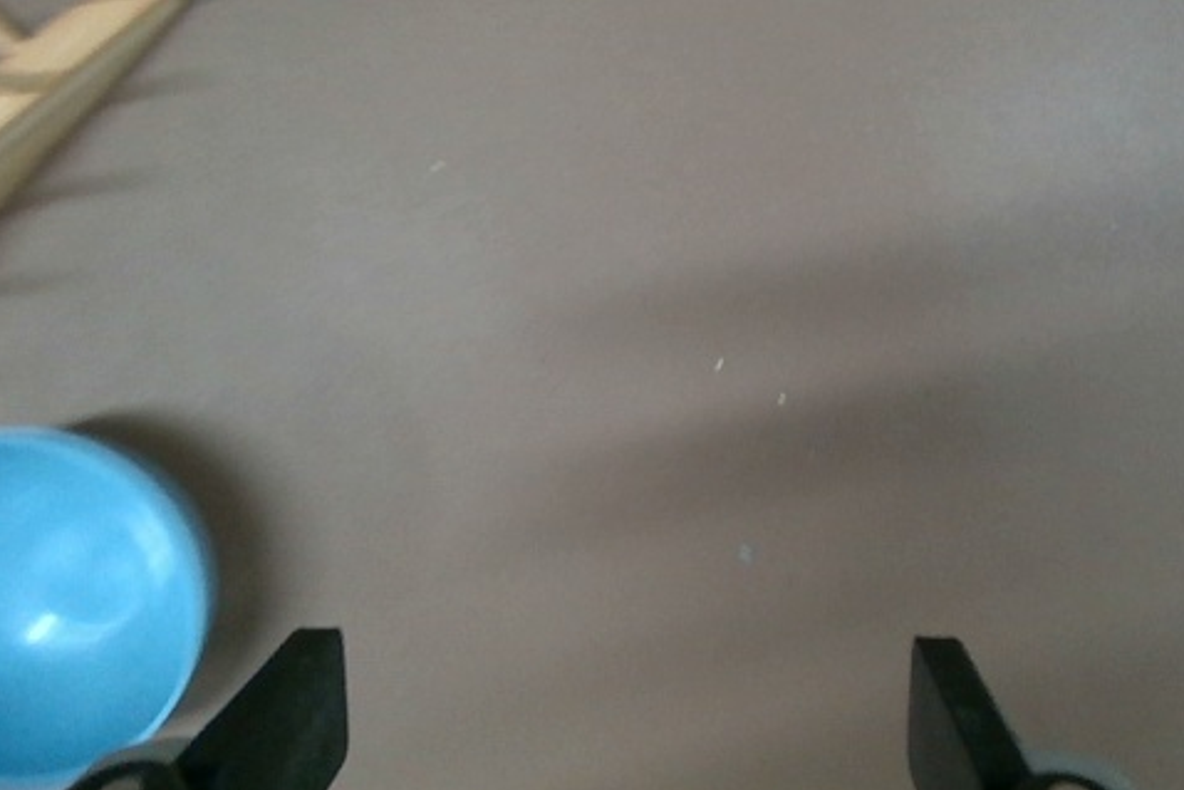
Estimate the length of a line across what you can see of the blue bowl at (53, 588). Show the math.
Actual span ≈ 13.5 cm
Edge pixels: (52, 432), (52, 783)
Span in pixels = 783 - 432 = 351 px
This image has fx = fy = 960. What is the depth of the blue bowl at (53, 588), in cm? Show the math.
Distance from the camera = focal length × actual span / span in pixels = 960 × 13.5 / 351 = 36.9 cm
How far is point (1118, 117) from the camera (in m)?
0.44
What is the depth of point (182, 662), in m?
0.37
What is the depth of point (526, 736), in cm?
42.4
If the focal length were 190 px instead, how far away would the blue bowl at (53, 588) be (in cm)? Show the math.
Distance from the camera = focal length × actual span / span in pixels = 190 × 13.5 / 351 = 7.3 cm
